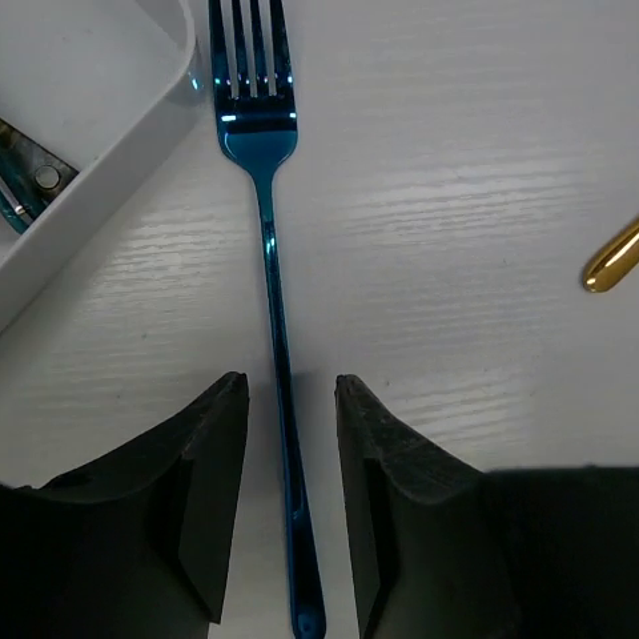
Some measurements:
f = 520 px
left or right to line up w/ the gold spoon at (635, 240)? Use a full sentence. From the hand's current position, the gold spoon at (635, 240) is to the right.
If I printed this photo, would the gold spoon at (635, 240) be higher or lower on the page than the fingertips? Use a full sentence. In the photo, the gold spoon at (635, 240) appears higher than the fingertips.
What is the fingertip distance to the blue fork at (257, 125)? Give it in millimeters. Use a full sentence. The gap between the jaw tips and the blue fork at (257, 125) is about 75 mm.
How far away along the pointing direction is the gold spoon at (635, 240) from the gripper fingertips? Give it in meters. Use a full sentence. Along the tool axis, the gold spoon at (635, 240) sits beyond the tool tip by 0.045 m.
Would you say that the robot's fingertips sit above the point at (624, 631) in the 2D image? Yes.
